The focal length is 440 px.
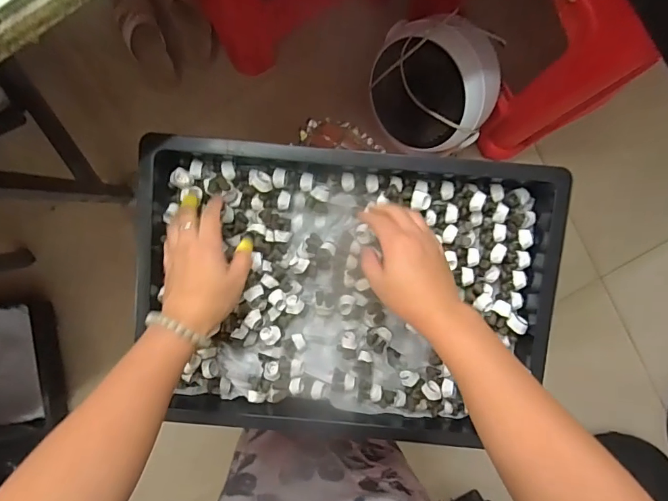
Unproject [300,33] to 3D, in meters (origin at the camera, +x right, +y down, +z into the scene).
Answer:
(-0.072, -0.476, 1.021)

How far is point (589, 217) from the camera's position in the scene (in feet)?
3.927

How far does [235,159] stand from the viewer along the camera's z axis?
51.4 cm

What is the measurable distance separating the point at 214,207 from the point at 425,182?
0.752ft

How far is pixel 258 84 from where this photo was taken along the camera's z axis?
1.065 m

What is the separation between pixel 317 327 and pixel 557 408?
11.31 inches

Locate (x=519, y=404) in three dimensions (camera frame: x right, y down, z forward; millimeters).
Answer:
(135, 112, 313)

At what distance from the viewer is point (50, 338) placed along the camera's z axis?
41.86 inches

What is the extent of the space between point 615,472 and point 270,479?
0.470 meters

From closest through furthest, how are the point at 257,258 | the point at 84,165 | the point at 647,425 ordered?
the point at 257,258
the point at 84,165
the point at 647,425

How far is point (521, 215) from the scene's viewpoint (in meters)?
0.496

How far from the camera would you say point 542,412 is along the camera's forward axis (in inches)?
11.93

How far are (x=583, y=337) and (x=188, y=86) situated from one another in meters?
1.132

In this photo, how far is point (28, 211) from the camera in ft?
3.419

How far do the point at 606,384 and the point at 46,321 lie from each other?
137.6cm

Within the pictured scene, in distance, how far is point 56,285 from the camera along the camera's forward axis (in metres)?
1.165

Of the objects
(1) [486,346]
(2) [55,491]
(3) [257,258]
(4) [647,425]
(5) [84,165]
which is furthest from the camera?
(4) [647,425]

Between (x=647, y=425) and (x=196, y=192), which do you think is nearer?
(x=196, y=192)

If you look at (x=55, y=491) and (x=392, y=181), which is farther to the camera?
(x=392, y=181)

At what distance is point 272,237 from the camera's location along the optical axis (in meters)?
0.508

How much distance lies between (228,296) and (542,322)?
33.4cm

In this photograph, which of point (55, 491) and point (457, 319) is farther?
point (457, 319)

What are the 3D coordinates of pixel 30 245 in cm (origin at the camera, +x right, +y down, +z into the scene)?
(-72.8, -0.9, 108.3)
